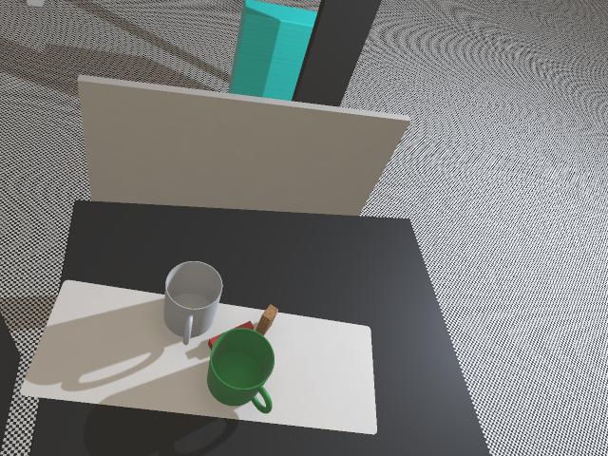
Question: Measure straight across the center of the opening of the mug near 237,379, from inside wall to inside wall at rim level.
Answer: approx. 3.8 in

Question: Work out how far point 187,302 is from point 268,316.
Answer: approx. 6.1 in

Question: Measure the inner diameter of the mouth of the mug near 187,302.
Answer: approx. 3.4 in

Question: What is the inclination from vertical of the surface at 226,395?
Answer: approx. 3°

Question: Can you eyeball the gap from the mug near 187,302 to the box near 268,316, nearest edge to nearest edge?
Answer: approx. 3.0 in

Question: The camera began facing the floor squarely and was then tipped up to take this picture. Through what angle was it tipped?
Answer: approx. 41°

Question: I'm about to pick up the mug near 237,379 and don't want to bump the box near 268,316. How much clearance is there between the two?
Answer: approx. 1.8 in

